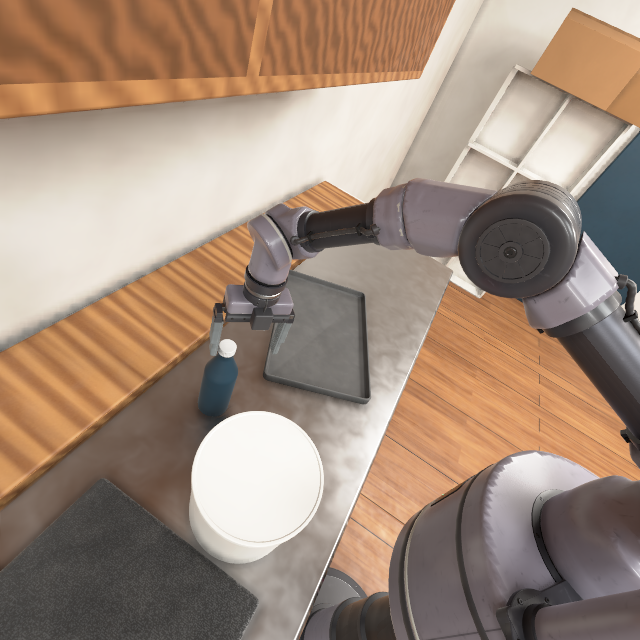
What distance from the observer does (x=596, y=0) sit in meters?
2.540

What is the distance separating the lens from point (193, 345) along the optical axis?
930 mm

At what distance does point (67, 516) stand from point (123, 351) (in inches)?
13.82

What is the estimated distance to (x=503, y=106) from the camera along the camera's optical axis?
9.168 feet

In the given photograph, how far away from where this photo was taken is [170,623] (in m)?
0.557

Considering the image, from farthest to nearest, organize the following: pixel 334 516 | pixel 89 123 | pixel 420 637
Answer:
1. pixel 334 516
2. pixel 89 123
3. pixel 420 637

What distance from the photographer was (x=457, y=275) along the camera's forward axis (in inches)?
143.65

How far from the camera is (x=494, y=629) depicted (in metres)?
0.402

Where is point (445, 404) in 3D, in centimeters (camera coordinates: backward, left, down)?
(-240.1, -83.1, 56.0)

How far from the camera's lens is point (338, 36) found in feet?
1.908

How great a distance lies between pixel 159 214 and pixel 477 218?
88.0 centimetres

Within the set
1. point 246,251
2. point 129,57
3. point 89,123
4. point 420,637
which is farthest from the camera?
point 246,251

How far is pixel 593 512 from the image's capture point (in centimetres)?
42.6

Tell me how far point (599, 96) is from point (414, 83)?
3.972 feet

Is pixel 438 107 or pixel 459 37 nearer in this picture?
pixel 459 37

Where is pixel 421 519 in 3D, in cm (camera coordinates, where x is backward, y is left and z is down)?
(-61.9, -17.3, 34.1)

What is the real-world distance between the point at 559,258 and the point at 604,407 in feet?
11.535

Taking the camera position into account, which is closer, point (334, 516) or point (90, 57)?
point (90, 57)

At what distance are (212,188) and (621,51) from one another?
9.054 feet

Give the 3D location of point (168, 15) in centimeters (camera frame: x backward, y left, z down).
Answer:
(-31.8, 13.3, -26.7)

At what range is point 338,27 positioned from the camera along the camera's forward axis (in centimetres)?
56.7

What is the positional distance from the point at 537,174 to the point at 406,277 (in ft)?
7.211

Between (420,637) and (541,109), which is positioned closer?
(420,637)
